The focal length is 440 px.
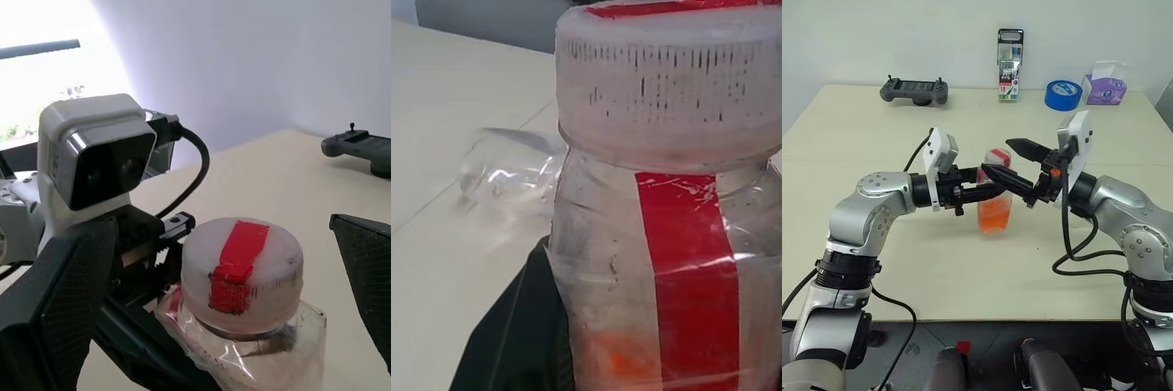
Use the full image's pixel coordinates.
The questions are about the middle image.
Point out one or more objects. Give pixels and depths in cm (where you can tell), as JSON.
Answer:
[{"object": "wine glass", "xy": [510, 168]}, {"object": "red label strip", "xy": [688, 300], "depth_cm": 5.8}]

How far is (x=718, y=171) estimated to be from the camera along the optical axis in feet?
0.195

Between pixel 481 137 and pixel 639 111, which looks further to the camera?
pixel 481 137

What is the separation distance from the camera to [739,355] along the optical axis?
0.061 m

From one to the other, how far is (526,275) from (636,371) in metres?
0.023

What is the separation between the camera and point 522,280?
7.2 cm

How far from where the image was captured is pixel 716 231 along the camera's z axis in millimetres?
59

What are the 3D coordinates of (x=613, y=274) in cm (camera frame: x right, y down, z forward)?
(0.4, 1.1, 6.1)

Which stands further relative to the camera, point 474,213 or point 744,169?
point 474,213

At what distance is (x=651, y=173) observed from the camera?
2.42 inches

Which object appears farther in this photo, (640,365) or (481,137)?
(481,137)

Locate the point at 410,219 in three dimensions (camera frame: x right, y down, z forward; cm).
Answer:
(-12.7, 1.8, 33.0)

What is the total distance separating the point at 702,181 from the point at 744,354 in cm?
2.6

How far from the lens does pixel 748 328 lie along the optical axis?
5.9 centimetres

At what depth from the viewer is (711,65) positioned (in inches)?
2.14

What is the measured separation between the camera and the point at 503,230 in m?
0.324
